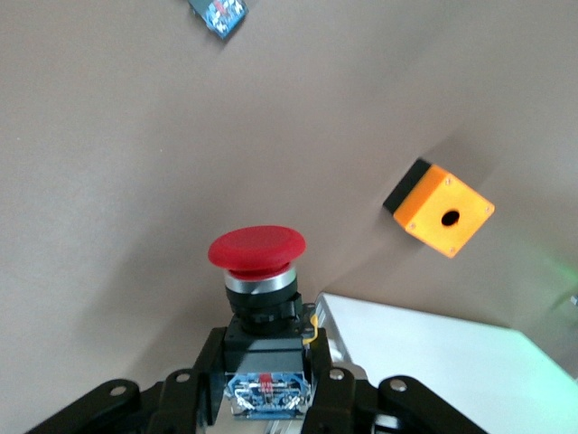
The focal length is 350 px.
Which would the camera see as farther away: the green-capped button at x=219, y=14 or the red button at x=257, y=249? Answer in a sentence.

Seen from the camera, of the green-capped button at x=219, y=14 and the red button at x=257, y=249 the further one is the green-capped button.

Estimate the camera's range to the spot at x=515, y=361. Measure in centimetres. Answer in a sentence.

The camera sees the spot at x=515, y=361 at a depth of 47.5 cm.

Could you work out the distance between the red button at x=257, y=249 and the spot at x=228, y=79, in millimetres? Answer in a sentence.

The estimated distance from the spot at x=228, y=79 to the red button at x=257, y=249 is 250 mm.

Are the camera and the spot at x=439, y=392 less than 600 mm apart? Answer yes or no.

yes

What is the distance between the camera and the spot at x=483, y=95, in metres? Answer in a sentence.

The camera sees the spot at x=483, y=95 at a depth of 0.384 m.

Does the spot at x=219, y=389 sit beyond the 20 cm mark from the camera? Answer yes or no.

no

